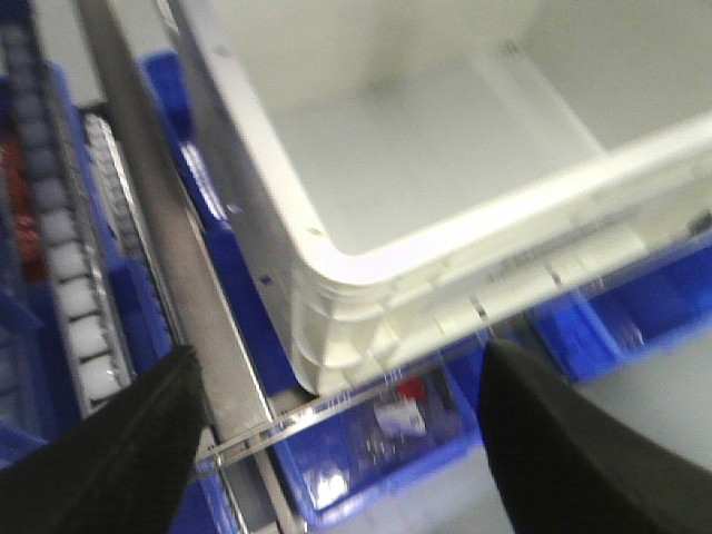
(1) how far is the bin at x=444, y=167 away from the gripper tips
Answer in a sentence.
Solution: I estimate 16.8 inches.
